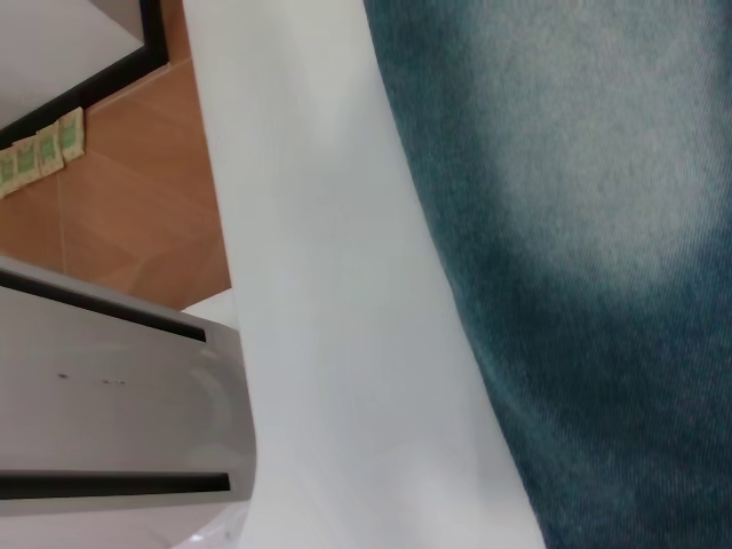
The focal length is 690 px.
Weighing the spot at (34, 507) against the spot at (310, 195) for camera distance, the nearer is the spot at (310, 195).
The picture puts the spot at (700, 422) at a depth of 8.5 inches.
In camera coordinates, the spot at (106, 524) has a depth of 20.8 inches.
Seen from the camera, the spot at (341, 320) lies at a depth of 10.7 inches.
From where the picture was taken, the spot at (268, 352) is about 11.1 inches away.
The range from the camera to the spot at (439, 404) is 9.7 inches.
